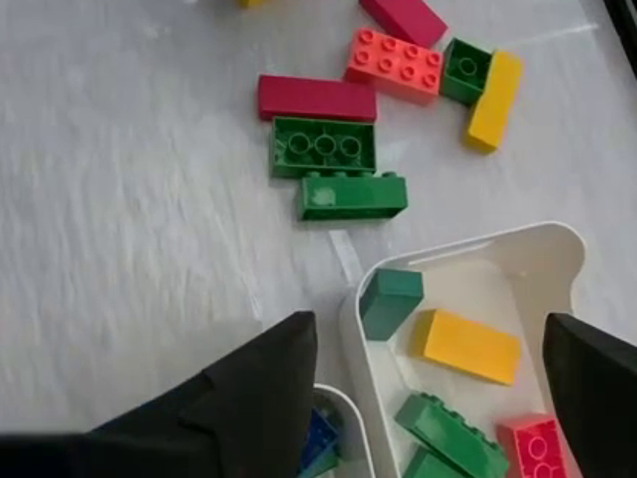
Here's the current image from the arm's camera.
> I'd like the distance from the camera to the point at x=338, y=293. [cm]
31.6
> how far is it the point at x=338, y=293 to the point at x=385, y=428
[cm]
10.8
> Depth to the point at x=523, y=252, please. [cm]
30.0
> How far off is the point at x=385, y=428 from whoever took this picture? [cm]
22.3
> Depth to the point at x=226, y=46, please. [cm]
33.9
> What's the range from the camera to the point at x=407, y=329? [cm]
31.4
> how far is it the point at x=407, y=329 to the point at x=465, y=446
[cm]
7.9
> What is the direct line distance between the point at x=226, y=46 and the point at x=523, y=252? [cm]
23.5
